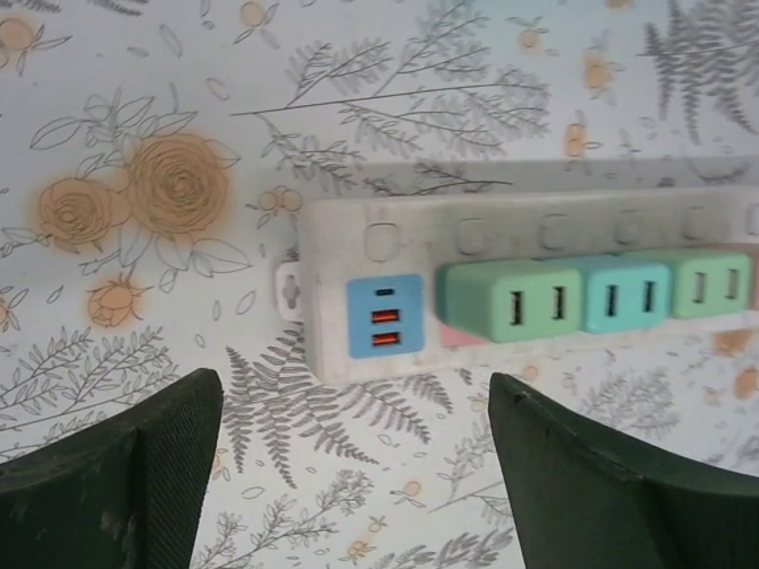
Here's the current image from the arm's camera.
Which way does the teal plug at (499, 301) slide in the picture if it's pulled away from the white power strip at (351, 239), left or right? Answer in JSON. Answer: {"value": "right"}
On a mirror-reversed display of this view, which side of the teal plug would the white power strip show up on, left or right? Answer in JSON. Answer: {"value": "right"}
